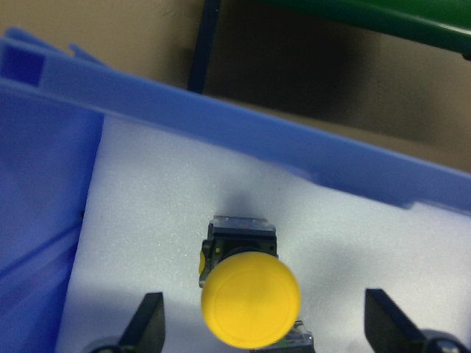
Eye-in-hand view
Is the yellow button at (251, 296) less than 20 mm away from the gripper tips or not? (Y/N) N.
